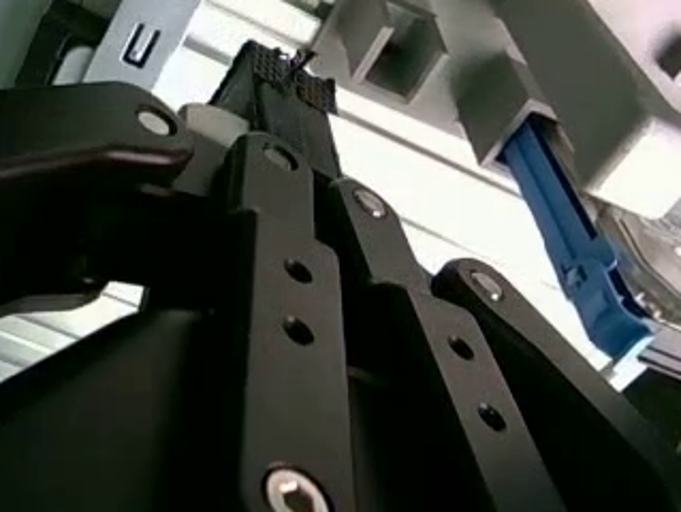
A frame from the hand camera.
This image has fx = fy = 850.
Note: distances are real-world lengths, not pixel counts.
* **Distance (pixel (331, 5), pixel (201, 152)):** 26 centimeters
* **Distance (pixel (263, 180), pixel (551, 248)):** 23 centimeters
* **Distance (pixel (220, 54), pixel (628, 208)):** 19 centimeters
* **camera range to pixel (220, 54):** 37 centimeters
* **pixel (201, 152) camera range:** 12 centimeters
